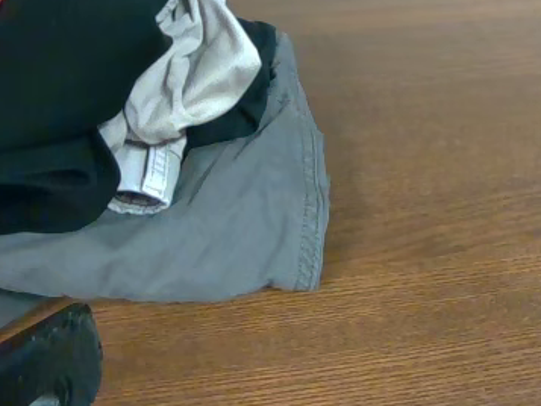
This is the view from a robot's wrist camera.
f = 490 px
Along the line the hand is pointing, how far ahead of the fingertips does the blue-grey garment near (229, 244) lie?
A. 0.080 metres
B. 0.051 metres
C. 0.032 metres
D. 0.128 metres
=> D. 0.128 metres
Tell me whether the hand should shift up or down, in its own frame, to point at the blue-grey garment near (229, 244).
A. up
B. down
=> B. down
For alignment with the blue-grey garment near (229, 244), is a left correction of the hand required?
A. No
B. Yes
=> B. Yes
